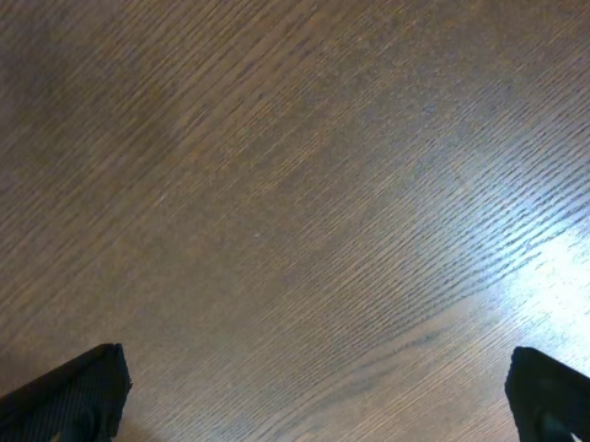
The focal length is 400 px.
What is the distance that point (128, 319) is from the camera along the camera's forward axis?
231 mm

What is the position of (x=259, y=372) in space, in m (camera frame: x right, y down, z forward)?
(-0.021, 0.092, 0.242)

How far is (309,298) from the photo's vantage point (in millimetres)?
230

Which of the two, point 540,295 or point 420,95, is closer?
point 420,95

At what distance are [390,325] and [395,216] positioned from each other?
0.068 meters

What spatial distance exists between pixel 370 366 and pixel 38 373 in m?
0.196

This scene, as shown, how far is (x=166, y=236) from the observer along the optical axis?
0.217 m

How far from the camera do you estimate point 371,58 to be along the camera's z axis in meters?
0.195

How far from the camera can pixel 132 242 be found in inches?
8.59

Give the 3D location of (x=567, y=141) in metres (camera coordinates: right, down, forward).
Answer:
(0.148, -0.043, 0.209)

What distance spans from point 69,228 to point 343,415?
19.6 cm

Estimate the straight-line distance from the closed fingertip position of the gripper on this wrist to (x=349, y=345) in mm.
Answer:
152

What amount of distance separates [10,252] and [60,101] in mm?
87

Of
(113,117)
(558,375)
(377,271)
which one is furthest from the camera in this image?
(377,271)

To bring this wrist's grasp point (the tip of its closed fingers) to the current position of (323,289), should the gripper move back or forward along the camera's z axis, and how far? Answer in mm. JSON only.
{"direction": "forward", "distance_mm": 133}

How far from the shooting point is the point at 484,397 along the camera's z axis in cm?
25.2

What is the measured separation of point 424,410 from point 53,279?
236mm

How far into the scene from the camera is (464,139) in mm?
207

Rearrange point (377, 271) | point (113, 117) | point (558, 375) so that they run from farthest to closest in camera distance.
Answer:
1. point (377, 271)
2. point (113, 117)
3. point (558, 375)

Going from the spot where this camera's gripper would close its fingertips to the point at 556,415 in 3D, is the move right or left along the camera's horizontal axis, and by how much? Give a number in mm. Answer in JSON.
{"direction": "right", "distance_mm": 46}

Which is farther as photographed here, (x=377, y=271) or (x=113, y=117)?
(x=377, y=271)

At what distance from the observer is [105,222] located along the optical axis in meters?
0.215

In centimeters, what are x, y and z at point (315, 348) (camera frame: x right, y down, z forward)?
(1.2, 7.6, 23.9)

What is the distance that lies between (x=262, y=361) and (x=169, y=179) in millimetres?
119

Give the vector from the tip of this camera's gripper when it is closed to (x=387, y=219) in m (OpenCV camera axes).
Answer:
(0.047, -0.036, 0.123)

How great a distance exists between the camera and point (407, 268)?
0.226 m
